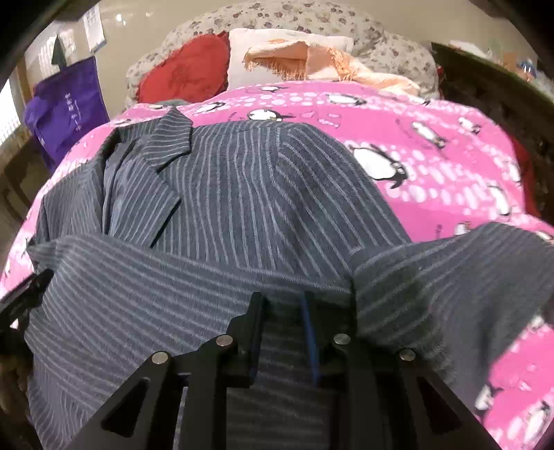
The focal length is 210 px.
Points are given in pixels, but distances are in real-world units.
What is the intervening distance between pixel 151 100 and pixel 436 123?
2.700ft

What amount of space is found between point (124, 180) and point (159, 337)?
0.16 m

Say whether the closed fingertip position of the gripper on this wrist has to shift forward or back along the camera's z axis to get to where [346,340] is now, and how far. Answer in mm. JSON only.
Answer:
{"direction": "back", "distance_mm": 57}

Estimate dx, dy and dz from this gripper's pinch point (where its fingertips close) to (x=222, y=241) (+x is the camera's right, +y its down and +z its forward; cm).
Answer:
(-3.7, -3.9, 0.6)

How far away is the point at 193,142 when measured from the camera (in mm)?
171

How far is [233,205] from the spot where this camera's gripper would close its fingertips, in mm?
72

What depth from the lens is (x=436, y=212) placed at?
14.4 centimetres

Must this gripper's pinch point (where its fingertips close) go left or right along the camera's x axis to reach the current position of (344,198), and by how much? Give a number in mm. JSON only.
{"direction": "right", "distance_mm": 39}

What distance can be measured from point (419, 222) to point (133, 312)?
8.75 inches

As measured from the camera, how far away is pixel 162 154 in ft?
0.53

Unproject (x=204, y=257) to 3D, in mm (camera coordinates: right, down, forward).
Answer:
(-49, 8, 136)

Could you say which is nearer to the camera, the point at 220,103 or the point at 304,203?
the point at 304,203

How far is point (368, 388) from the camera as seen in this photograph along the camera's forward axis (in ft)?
0.16

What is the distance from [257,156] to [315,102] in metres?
0.15

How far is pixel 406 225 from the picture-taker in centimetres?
13.9

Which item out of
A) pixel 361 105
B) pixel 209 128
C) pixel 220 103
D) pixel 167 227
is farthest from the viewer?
pixel 220 103

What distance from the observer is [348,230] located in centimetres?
11.8

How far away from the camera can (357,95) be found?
0.784 feet

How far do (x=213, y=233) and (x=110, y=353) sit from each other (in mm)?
114

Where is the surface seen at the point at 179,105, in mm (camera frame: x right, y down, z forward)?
(-237, -337, 393)

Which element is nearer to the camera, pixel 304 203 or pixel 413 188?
pixel 304 203

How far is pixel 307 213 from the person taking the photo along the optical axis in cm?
12.4

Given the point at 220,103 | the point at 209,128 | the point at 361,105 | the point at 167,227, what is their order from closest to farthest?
the point at 167,227
the point at 209,128
the point at 361,105
the point at 220,103

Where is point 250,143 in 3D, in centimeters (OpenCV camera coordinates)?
(-2.1, -7.7, 14.9)

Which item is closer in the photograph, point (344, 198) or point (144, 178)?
point (344, 198)

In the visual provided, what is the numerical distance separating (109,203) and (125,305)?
117 millimetres

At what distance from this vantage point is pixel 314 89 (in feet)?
0.86
